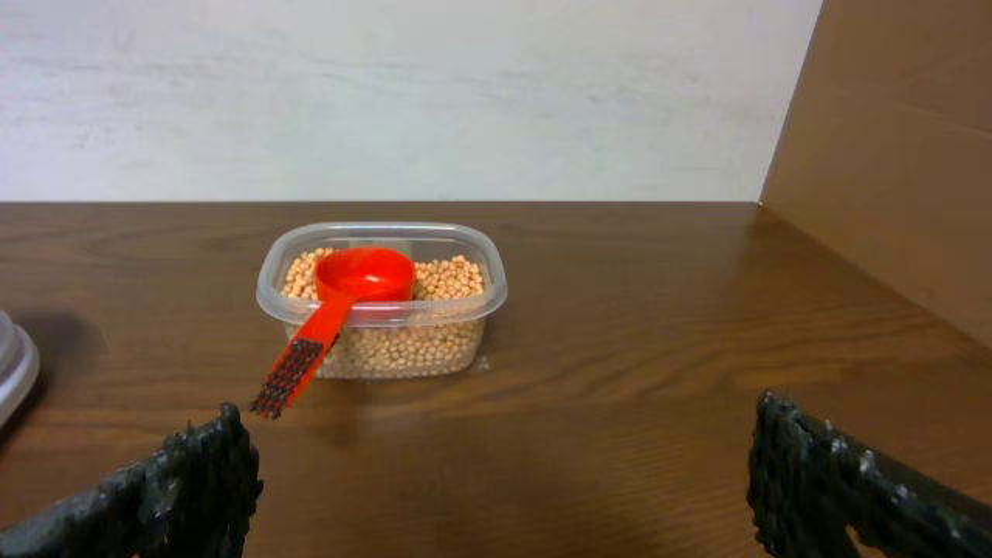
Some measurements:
**Do we move right or left to line up with the orange scoop?
A: right
B: left**
B

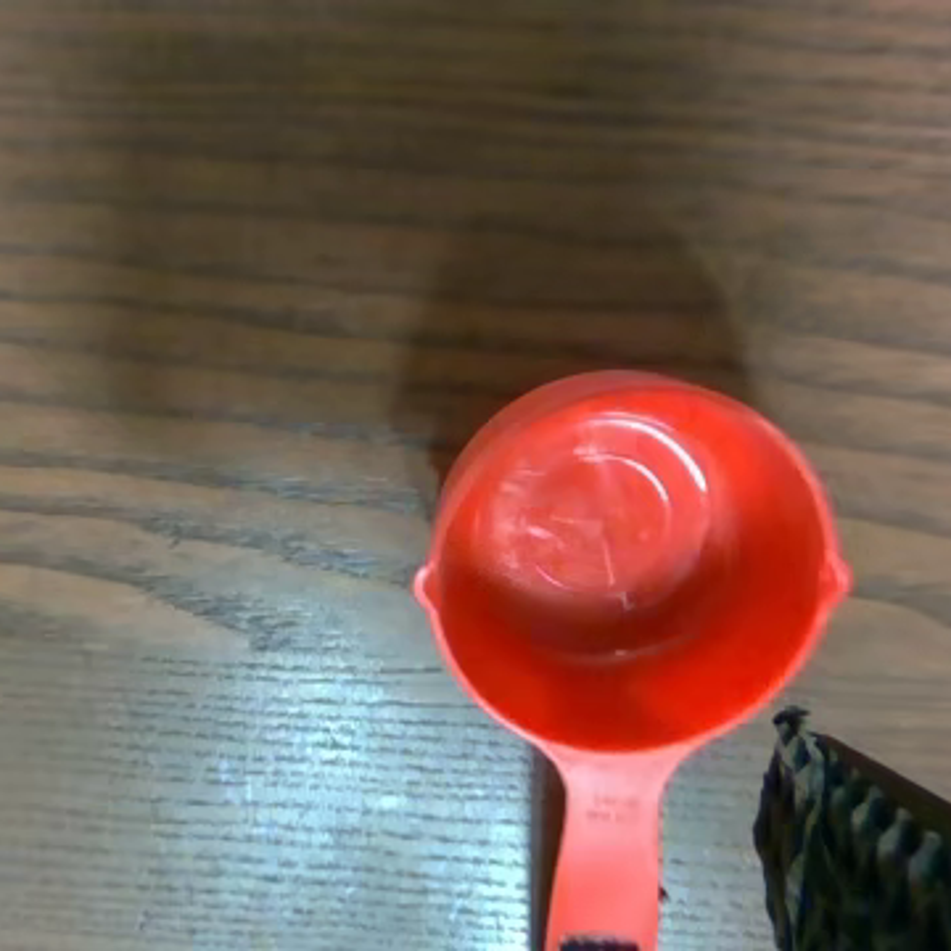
**Do we move right or left to line up with the scoop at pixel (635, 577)?
A: left
B: right**
B

